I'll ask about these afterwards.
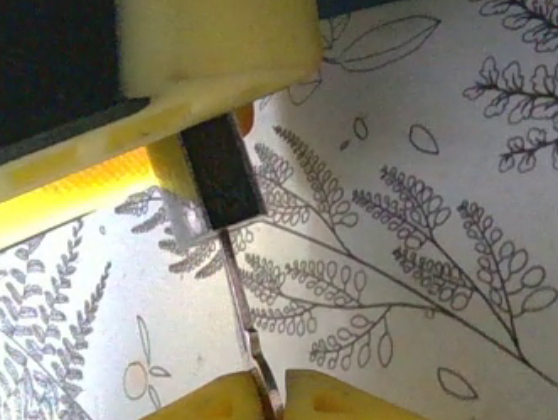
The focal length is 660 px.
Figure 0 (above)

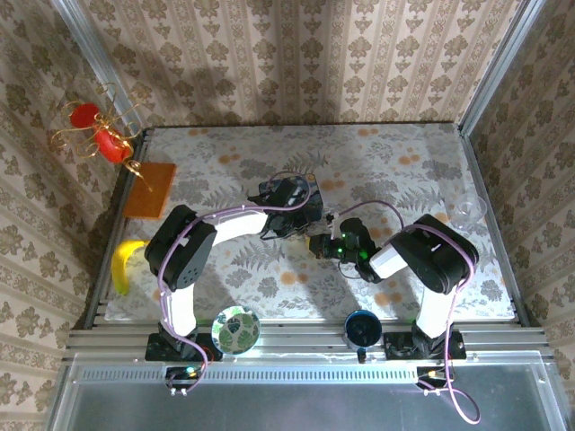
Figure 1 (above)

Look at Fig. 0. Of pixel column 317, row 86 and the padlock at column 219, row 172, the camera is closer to the padlock at column 219, row 172.
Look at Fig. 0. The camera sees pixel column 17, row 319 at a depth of 187 mm.
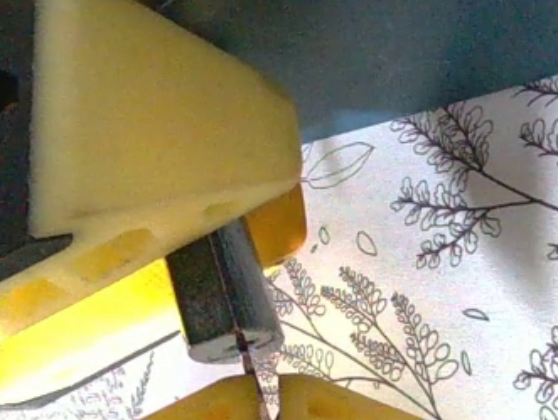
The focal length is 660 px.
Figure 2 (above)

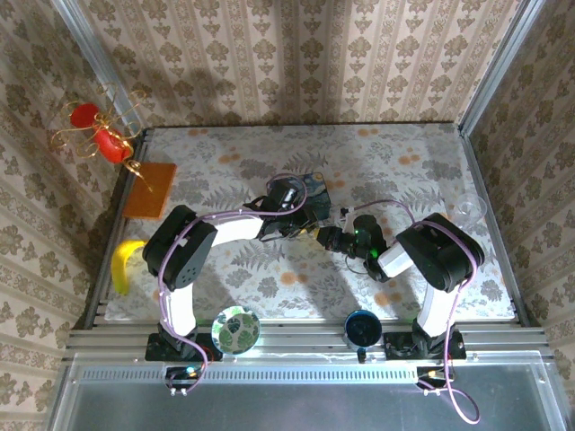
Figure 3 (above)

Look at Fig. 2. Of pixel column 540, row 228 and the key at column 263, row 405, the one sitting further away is pixel column 540, row 228.
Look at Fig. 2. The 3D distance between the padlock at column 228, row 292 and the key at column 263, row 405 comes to 15 mm.
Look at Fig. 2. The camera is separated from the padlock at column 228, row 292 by 88 mm.
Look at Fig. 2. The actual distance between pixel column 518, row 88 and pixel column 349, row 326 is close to 56 mm.
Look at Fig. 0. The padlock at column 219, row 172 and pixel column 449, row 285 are 38 mm apart.
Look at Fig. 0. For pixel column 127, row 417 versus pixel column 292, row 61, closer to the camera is pixel column 292, row 61.
